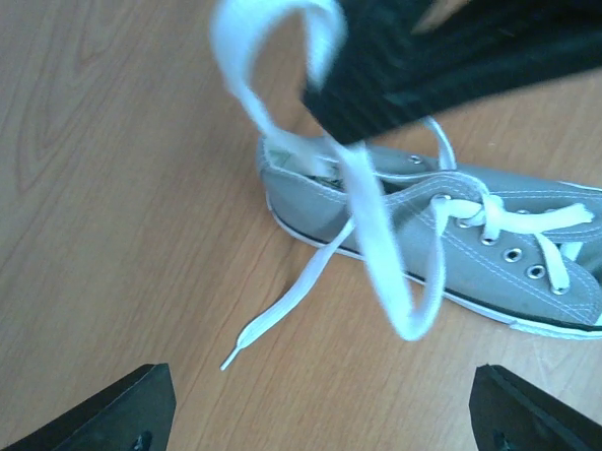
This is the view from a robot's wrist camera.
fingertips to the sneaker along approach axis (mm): 110
